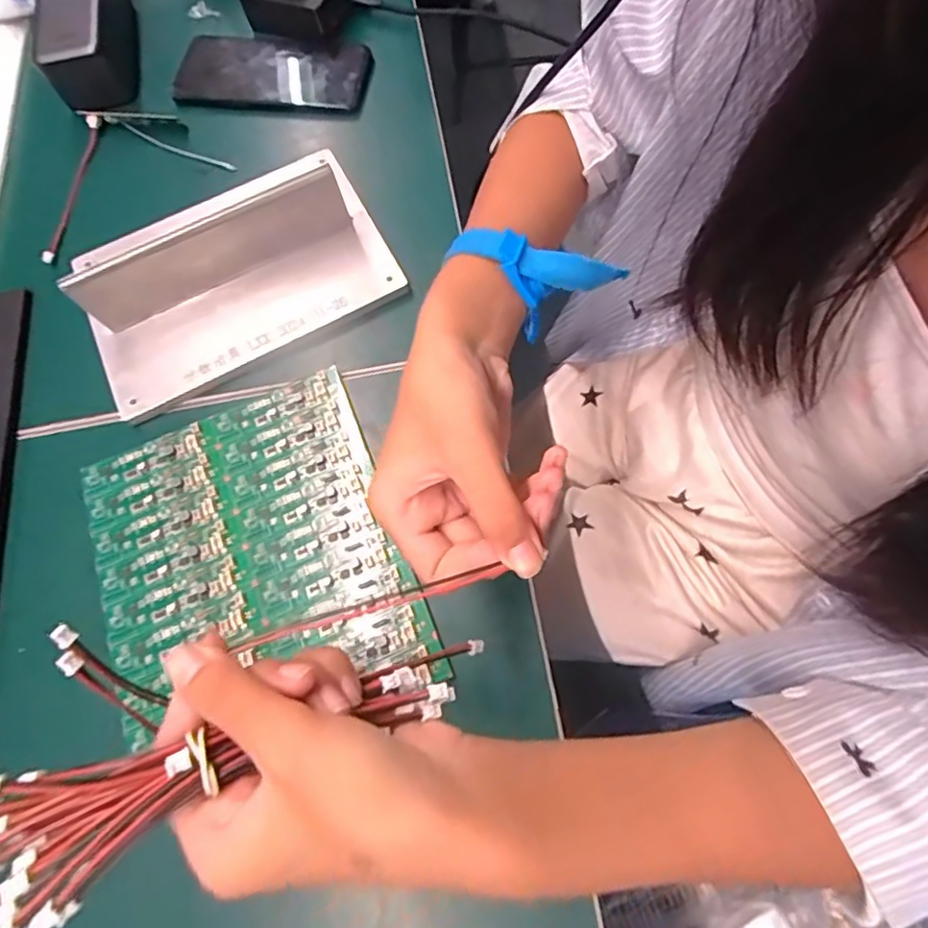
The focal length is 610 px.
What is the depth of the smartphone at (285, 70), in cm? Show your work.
Opposite edges: (178, 68), (369, 81)
Physical size across the view ≈ 15.8 cm
Size in the image = √((369 − 178)² + (81 − 68)²) = 191 px
Distance = focal length × physical size / size in the image = 610 × 15.8 / 191 = 50.5 cm
